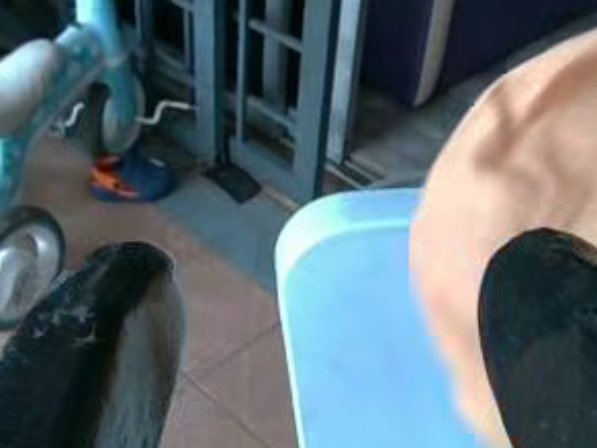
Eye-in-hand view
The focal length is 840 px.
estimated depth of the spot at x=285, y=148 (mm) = 1379
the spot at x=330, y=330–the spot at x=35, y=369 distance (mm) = 328
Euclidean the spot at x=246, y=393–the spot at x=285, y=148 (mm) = 455
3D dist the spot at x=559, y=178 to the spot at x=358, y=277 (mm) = 181
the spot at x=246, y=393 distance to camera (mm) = 1092
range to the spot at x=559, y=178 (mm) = 204
